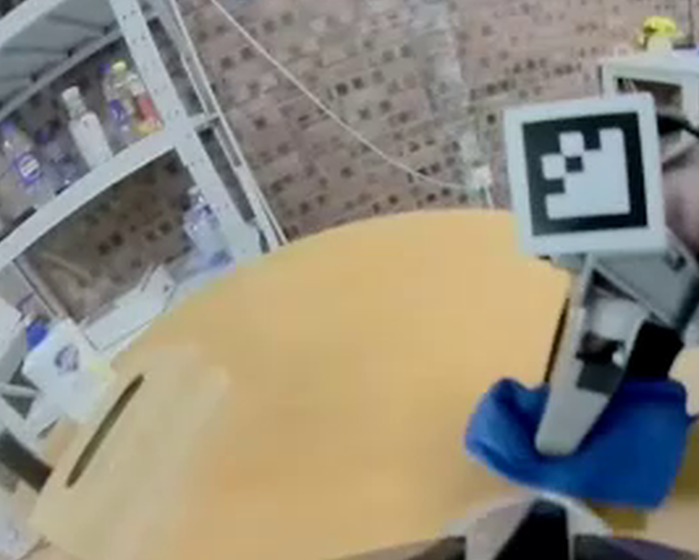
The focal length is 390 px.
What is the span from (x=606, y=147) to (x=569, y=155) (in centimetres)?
1.6

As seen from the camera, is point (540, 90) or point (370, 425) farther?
point (540, 90)

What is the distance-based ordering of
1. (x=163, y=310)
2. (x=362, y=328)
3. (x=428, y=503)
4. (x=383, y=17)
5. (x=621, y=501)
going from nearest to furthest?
(x=621, y=501)
(x=428, y=503)
(x=362, y=328)
(x=163, y=310)
(x=383, y=17)

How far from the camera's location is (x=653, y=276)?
132 mm

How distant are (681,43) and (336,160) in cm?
190.0

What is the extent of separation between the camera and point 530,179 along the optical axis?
155 mm

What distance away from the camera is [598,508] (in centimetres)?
18.4

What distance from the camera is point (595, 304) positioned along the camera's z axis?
6.25 inches

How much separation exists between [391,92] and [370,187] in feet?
1.243

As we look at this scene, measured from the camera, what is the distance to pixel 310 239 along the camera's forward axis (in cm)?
75.8

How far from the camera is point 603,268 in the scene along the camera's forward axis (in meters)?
0.143

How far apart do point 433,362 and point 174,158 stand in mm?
1457

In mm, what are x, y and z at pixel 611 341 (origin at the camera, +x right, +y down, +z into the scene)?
(124, 28, 160)

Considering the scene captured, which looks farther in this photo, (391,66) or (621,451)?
(391,66)

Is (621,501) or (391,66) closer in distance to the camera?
(621,501)

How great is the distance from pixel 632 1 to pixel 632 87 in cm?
43.8

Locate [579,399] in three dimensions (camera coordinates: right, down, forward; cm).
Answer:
(11.4, 6.0, 17.0)

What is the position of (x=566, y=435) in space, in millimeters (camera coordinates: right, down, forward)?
(115, 85, 181)

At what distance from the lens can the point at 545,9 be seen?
4.659ft

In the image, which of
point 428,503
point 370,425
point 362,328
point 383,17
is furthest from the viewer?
point 383,17

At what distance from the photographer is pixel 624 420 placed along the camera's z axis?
17.8 cm

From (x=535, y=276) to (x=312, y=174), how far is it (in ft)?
4.362

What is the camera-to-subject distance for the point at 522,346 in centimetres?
32.6
